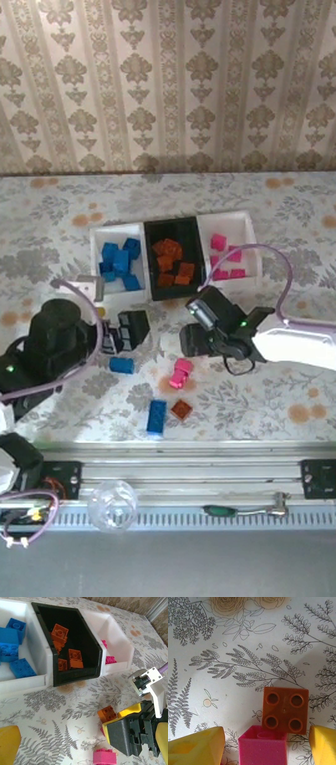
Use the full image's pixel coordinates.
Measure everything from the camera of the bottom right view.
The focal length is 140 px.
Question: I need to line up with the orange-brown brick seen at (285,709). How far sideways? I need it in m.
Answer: Right 0.013 m

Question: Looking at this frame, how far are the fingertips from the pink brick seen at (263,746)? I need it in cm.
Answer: 1.0 cm

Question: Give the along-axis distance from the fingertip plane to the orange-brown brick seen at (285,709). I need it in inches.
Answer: 0.3 in

